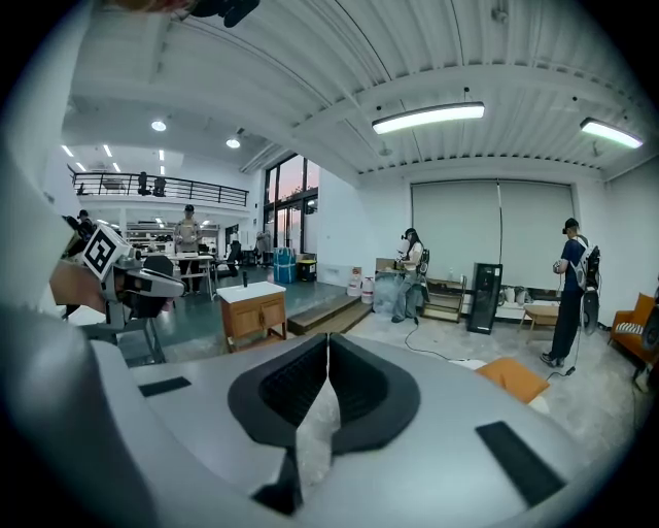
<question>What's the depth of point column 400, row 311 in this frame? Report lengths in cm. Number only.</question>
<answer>239</answer>
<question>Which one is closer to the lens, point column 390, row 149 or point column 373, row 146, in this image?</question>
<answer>point column 390, row 149</answer>
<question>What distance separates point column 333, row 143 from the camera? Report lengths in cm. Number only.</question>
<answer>224</answer>
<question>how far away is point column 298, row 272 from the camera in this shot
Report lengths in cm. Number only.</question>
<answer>417</answer>
